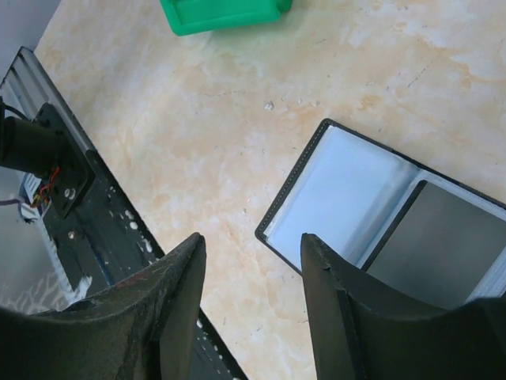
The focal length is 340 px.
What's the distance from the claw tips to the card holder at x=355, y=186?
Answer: roughly 9.8 cm
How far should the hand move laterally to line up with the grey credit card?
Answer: From here, 10.4 cm right.
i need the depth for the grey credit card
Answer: I'd say 18.9 cm.
